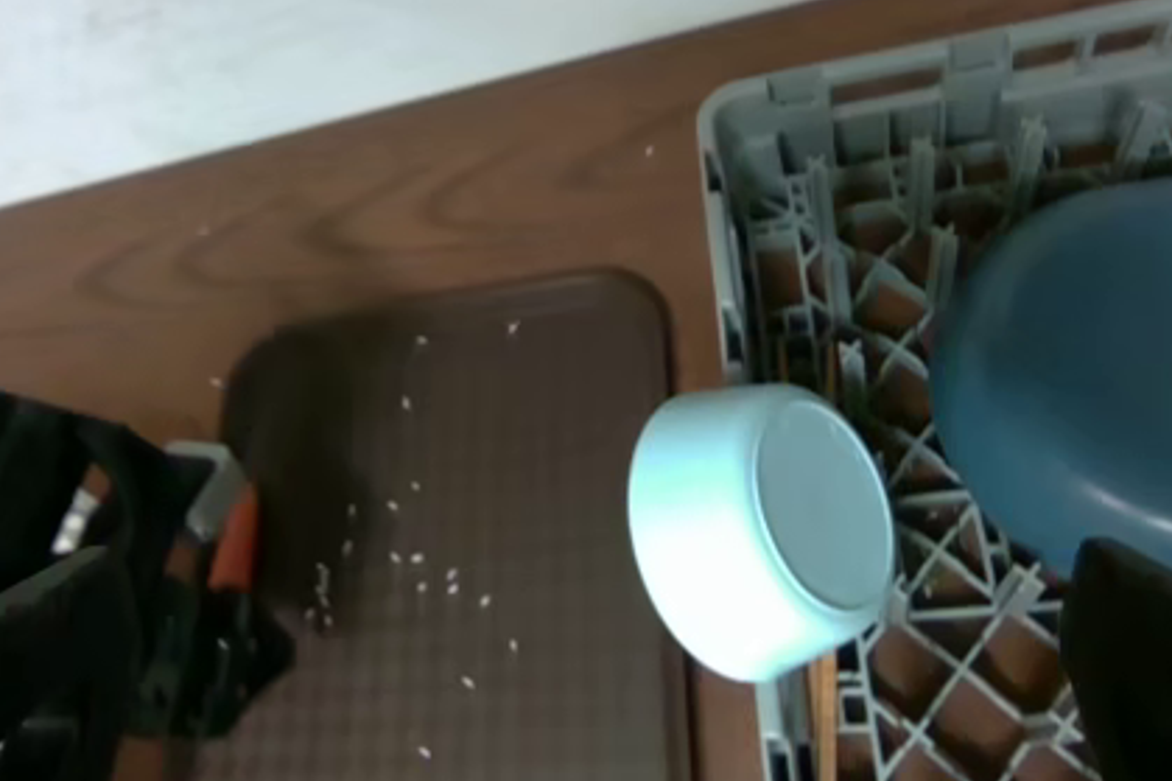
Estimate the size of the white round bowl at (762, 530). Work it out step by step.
Real size ≈ 10.4 cm
Edges: (737, 391), (787, 669)
Size in pixels = √((787 − 737)² + (669 − 391)²) = 282 px
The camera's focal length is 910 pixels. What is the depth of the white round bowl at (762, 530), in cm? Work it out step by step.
Depth = focal length × real size ÷ size in pixels = 910 × 10.4 ÷ 282 = 33.6 cm
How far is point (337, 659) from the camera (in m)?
0.515
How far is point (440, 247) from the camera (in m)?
0.628
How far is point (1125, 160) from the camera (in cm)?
49.6
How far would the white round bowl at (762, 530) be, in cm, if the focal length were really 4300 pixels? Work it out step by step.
Depth = focal length × real size ÷ size in pixels = 4300 × 10.4 ÷ 282 = 158.6 cm
